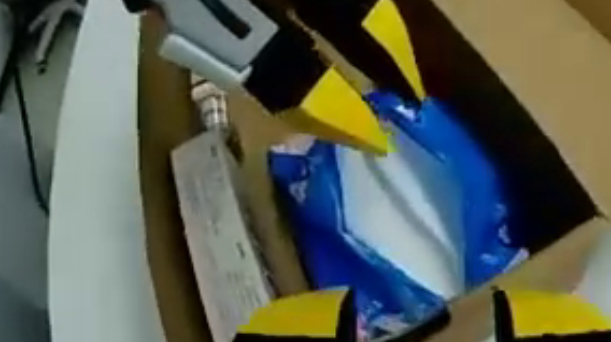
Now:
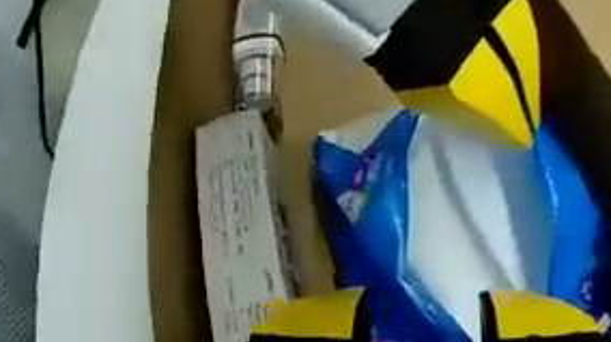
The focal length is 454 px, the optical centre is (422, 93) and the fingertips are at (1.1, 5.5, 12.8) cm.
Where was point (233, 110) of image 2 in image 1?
[197, 135]
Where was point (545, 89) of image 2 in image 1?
[428, 75]
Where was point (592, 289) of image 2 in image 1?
[508, 232]
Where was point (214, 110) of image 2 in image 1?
[182, 137]
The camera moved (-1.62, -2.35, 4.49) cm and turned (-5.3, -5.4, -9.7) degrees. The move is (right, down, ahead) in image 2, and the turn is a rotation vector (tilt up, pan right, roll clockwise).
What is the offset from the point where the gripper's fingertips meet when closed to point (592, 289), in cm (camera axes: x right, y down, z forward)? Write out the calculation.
Match in image 1: (508, 232)
Lens distortion: too large to triangulate
Depth ≈ 13.7 cm
Right of the camera ≈ 5.8 cm
Down from the camera ≈ 6.7 cm
Offset = (right, down, depth) - fingertips = (5.8, 6.7, 13.7) - (1.1, 5.5, 12.8) = (4.7, 1.2, 0.9) cm
If I closed now, would that point be between the fingertips? maybe
